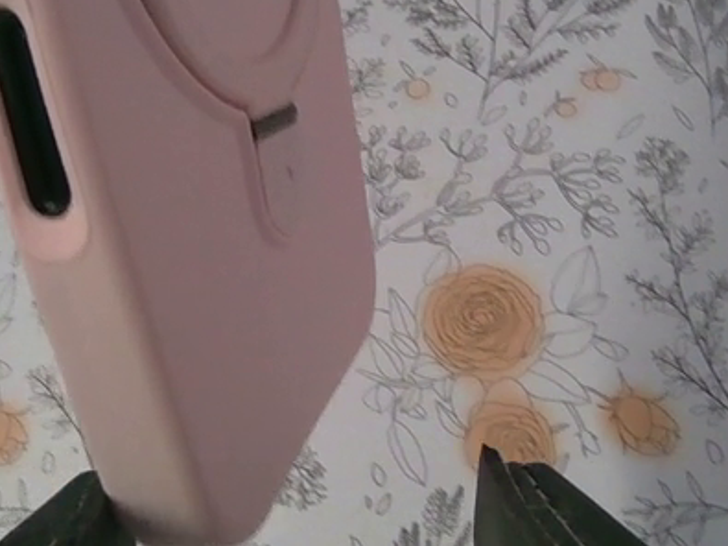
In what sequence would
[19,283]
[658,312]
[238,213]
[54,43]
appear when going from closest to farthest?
[54,43]
[238,213]
[658,312]
[19,283]

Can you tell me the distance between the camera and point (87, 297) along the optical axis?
7.9 centimetres

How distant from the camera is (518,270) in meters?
0.268

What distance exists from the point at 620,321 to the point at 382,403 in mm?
80

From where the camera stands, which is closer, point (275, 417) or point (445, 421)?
point (275, 417)

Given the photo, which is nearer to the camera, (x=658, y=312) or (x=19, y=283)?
(x=658, y=312)

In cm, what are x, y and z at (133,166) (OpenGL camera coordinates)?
(-2.4, 1.1, -8.0)

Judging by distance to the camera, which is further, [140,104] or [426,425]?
[426,425]

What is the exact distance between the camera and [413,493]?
240mm

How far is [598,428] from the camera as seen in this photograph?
24.5cm

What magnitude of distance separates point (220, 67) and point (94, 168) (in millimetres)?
29

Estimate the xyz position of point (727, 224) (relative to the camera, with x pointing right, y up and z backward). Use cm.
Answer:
(11.9, 1.7, -26.9)

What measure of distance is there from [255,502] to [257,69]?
5.9 cm

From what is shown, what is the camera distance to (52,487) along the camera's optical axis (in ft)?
0.813

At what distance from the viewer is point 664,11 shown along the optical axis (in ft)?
1.014

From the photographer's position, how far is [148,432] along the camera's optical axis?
86 millimetres

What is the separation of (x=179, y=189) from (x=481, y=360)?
18.0cm

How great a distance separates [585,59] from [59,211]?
0.265 m

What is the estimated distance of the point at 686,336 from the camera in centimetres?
25.4

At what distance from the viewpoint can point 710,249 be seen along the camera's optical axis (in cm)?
26.6

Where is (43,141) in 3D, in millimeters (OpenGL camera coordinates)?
(-30, 12, -72)

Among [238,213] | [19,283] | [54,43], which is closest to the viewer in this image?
[54,43]

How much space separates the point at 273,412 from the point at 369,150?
0.626ft
